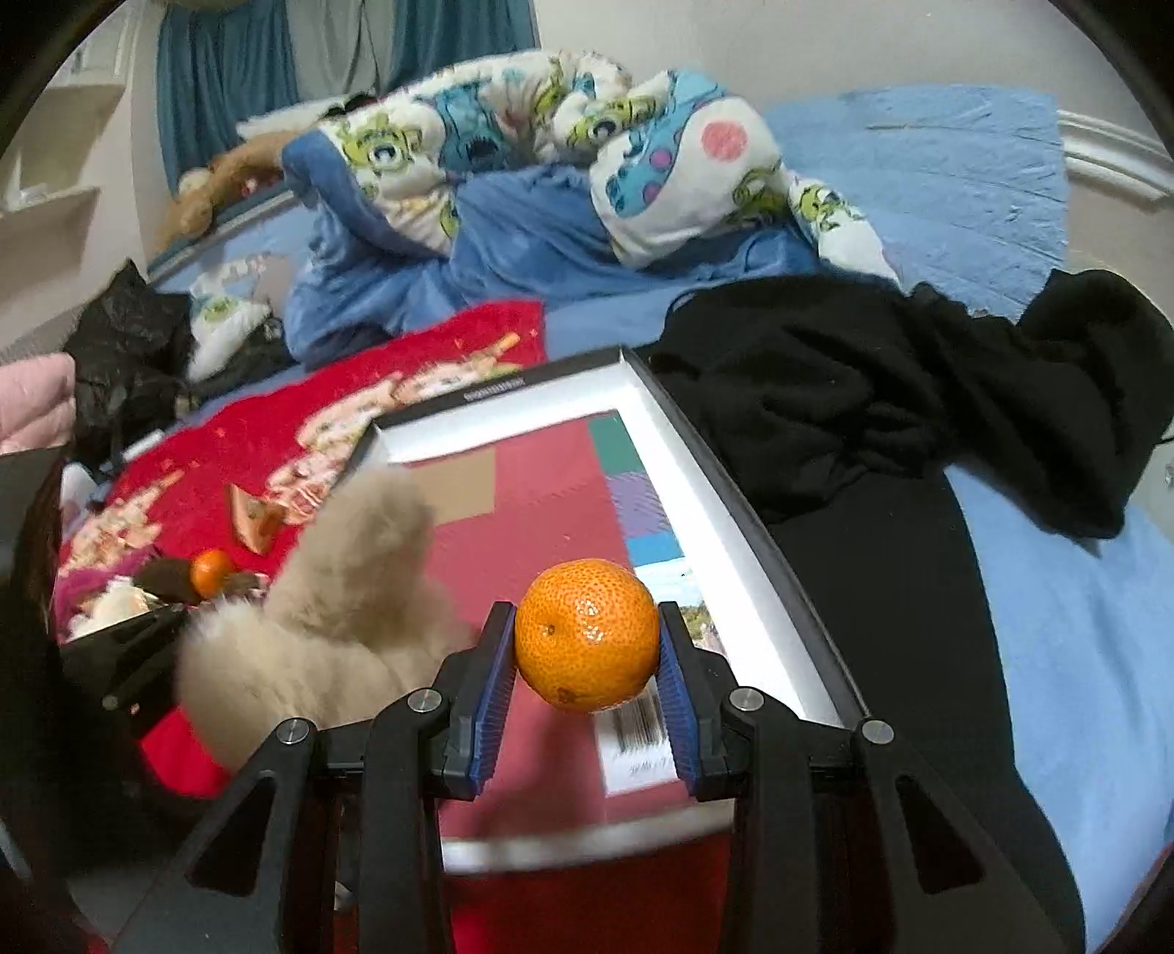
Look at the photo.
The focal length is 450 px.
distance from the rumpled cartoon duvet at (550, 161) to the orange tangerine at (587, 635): 111 centimetres
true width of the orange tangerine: 3 centimetres
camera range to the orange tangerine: 10 centimetres
